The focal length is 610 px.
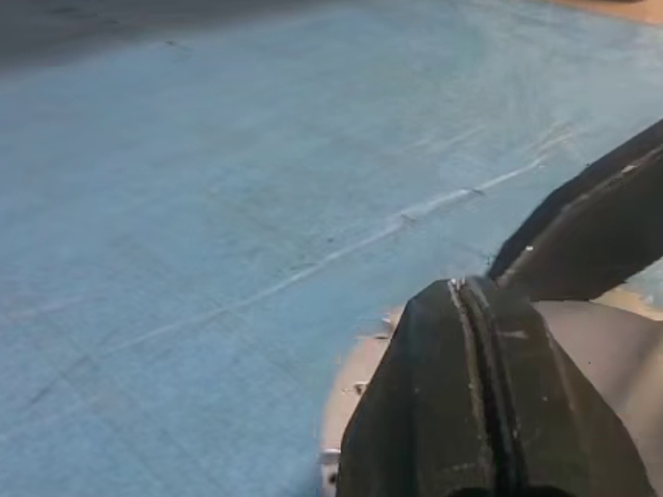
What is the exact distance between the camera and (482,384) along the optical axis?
7.0 cm

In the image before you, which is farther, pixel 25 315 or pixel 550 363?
pixel 25 315

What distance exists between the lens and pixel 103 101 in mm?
318

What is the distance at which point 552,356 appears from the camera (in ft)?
0.223

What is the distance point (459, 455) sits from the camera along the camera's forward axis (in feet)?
0.200

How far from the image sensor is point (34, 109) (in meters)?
0.309

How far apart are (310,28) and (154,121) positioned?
190 millimetres

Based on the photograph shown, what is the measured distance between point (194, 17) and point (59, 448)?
1.271 ft

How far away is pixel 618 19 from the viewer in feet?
1.592

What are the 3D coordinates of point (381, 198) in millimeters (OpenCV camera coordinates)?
(20, -19, 235)

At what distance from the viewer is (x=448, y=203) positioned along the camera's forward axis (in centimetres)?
23.2

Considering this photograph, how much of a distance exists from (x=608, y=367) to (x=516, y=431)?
0.050 meters

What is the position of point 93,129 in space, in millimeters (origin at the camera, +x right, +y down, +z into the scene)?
(-108, -54, 288)

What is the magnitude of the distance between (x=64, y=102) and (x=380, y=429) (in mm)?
299

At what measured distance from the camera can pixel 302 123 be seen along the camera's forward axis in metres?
0.296

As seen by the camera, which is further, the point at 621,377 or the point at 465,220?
the point at 465,220

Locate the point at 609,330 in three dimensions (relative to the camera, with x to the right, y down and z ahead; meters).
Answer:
(0.052, 0.015, 0.109)

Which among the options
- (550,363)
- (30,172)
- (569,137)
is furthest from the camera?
(569,137)

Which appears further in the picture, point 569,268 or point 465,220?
point 465,220

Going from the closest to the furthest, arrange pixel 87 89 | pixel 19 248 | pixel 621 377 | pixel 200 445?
pixel 621 377 < pixel 200 445 < pixel 19 248 < pixel 87 89

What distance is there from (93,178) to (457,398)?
0.701 feet

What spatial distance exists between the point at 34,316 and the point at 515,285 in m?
0.135

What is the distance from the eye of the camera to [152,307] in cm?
18.1
